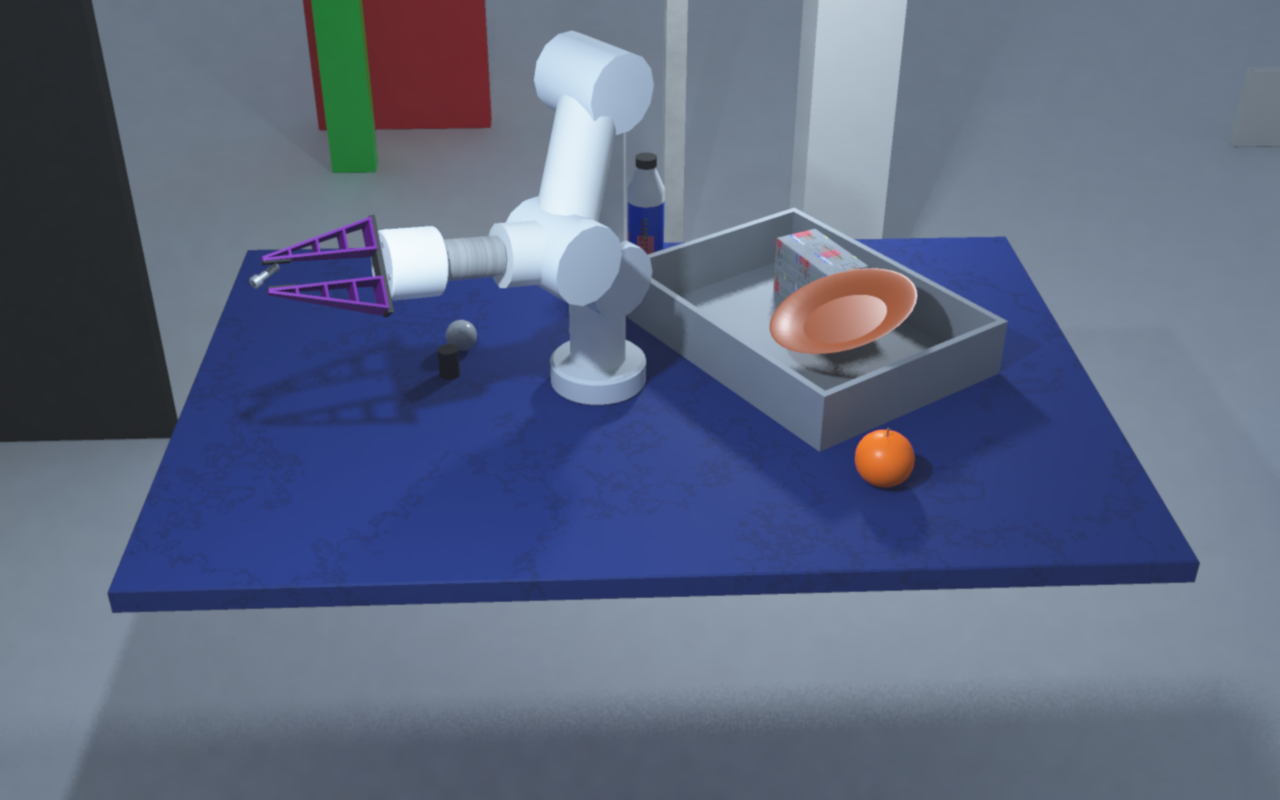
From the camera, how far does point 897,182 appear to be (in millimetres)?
3916

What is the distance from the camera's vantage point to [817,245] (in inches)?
74.81

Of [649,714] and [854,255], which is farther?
[649,714]

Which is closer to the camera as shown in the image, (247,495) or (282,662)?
(247,495)

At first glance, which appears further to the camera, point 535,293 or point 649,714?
point 649,714

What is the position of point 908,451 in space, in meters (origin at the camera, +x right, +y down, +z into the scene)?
(0.293, 0.056, 1.555)

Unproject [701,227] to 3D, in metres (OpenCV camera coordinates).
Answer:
(0.159, -0.445, 3.672)

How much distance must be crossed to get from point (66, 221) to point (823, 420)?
1617 millimetres

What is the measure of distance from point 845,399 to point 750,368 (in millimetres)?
134

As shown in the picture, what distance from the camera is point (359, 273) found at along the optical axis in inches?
79.01

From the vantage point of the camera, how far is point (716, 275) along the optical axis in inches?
77.78

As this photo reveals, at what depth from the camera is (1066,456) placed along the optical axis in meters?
1.634

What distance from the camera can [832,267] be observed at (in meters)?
1.847

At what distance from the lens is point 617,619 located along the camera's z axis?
239.8 cm

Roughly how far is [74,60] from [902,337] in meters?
1.508

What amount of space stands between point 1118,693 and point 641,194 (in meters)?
1.104

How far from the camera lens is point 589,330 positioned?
66.51 inches
